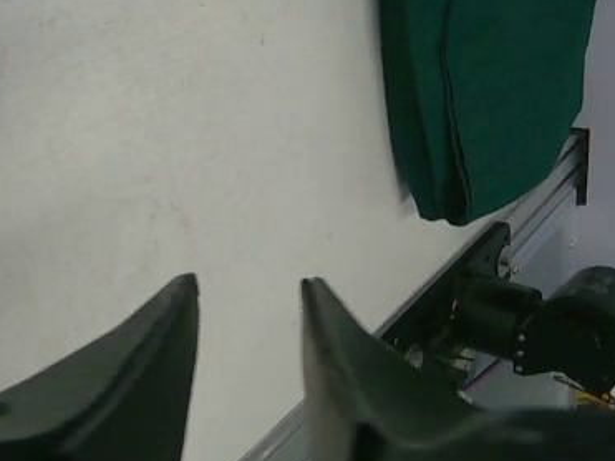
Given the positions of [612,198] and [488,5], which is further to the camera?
[612,198]

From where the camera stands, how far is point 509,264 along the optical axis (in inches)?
24.40

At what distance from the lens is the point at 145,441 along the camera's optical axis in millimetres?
85

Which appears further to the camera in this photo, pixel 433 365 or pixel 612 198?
pixel 612 198

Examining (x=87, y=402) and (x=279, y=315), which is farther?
(x=279, y=315)

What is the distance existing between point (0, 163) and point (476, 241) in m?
0.43

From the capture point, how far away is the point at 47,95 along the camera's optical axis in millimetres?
239

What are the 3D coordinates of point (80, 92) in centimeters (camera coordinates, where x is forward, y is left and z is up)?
(24.9, 8.9, 5.4)

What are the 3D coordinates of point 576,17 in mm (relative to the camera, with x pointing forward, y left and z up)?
(462, -189, 150)

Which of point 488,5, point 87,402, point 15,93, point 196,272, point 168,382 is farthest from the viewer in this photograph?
point 488,5

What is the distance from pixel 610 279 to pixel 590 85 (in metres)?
0.30

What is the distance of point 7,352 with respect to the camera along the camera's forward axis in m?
0.25

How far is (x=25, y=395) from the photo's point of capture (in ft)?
0.26

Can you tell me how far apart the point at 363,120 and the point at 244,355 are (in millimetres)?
160

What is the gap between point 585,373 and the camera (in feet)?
1.52

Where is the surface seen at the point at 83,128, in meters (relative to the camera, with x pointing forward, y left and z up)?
(0.254, 0.089, 0.041)

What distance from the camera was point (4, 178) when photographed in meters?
0.23

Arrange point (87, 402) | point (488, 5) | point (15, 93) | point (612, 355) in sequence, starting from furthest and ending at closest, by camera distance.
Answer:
point (612, 355)
point (488, 5)
point (15, 93)
point (87, 402)

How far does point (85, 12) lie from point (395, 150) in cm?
23.7

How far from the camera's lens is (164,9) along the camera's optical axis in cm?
27.3

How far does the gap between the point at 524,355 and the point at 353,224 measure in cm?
18.0

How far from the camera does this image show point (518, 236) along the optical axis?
25.56 inches

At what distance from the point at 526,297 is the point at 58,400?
1.566 feet
